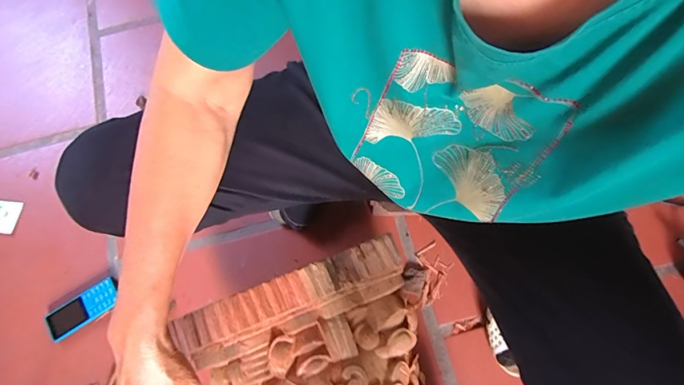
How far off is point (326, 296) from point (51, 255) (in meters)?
0.58

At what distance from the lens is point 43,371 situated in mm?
656

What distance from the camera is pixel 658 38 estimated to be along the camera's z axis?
171 mm

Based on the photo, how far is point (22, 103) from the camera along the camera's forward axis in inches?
31.51

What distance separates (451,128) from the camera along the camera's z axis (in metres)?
0.30

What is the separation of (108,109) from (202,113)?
600mm

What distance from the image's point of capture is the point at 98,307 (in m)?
0.66

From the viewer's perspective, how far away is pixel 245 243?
27.32 inches

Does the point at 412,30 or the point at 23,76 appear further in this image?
the point at 23,76

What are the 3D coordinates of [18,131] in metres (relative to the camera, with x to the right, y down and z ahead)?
(-0.646, -0.121, 0.771)

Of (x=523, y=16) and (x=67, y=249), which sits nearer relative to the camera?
(x=523, y=16)

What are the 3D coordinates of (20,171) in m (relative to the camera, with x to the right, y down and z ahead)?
(-0.627, -0.041, 0.752)

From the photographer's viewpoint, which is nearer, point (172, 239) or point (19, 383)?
point (172, 239)

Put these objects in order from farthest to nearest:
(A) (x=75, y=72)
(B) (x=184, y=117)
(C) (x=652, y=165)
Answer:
(A) (x=75, y=72)
(B) (x=184, y=117)
(C) (x=652, y=165)

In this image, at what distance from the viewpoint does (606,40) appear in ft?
0.61

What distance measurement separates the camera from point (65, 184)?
36.2 cm

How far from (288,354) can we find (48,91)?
0.77m

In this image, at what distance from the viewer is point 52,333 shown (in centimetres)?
64.4

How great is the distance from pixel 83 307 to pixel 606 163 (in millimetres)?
767

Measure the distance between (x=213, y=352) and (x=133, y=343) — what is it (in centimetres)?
14.7

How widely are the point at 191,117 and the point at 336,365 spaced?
0.31 meters

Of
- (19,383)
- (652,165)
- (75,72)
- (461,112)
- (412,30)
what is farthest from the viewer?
(75,72)

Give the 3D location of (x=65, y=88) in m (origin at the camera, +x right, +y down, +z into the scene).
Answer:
(-0.577, -0.217, 0.804)
